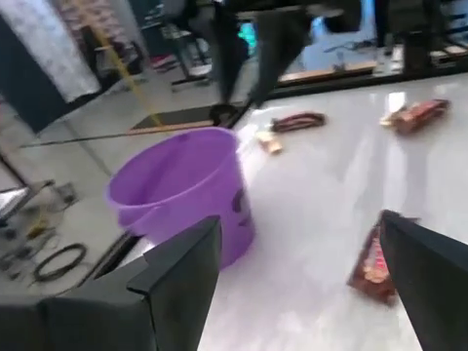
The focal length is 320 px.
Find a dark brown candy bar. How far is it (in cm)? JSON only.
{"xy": [307, 120], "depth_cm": 56.3}
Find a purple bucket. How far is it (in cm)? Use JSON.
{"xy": [167, 178], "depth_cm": 39.6}
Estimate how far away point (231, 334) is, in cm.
27.8
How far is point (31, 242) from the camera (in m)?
2.20
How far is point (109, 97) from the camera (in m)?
5.19
